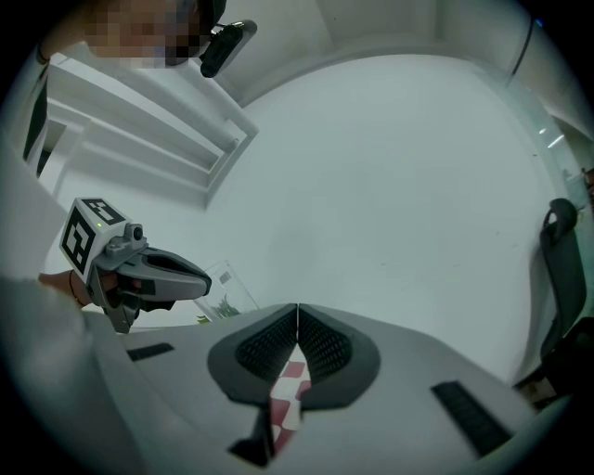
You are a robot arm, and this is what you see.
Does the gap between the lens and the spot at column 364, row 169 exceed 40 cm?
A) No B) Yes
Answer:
B
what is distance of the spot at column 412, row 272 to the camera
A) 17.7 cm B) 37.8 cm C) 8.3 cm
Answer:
B
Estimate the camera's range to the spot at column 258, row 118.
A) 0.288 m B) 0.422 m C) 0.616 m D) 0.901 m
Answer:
D
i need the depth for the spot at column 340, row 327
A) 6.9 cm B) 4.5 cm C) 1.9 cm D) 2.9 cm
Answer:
A
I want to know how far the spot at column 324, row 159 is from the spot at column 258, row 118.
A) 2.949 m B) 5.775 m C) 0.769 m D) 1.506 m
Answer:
C
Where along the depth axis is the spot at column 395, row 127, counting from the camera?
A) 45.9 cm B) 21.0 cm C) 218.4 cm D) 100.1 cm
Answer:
A
